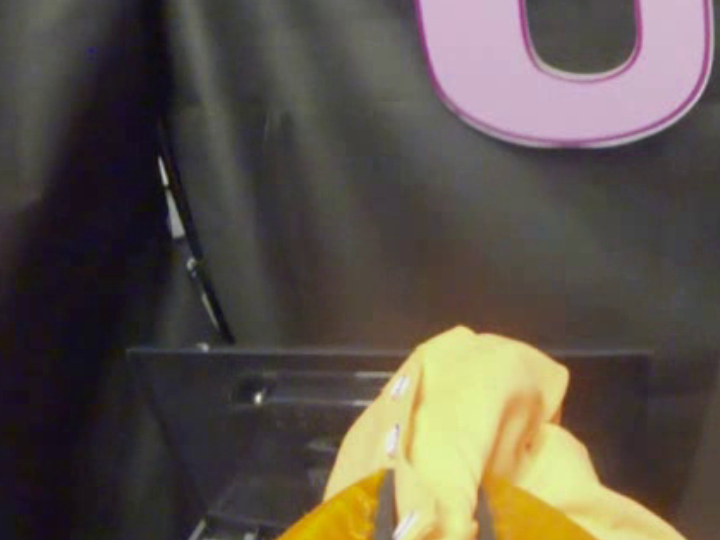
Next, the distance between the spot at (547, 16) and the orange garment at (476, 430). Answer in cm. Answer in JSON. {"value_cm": 44.2}
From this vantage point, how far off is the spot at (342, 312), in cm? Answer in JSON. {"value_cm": 64.6}
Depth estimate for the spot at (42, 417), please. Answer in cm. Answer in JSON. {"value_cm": 40.8}
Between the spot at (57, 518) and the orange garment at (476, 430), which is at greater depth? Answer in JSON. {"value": "spot at (57, 518)"}
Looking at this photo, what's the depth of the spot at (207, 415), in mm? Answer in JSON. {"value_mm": 384}
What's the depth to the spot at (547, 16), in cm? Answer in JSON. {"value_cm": 43.3}
